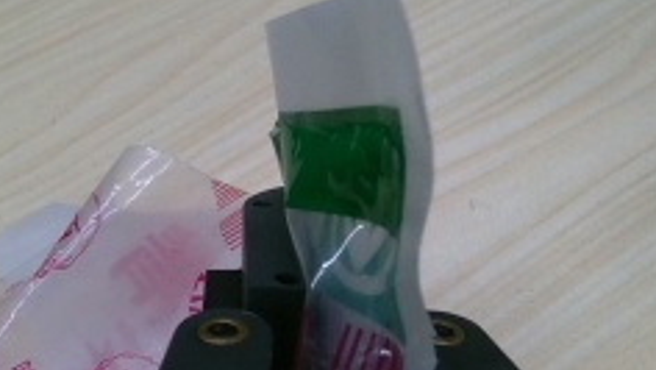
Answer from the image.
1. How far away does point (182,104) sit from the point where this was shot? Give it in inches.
Around 8.7 inches.
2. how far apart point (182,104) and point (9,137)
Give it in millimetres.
Around 67 millimetres.
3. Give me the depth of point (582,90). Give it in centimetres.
Around 21.4 centimetres.
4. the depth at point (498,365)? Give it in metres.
Around 0.072 metres.
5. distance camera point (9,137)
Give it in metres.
Around 0.217 metres.
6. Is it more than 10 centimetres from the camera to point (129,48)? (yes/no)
Yes.
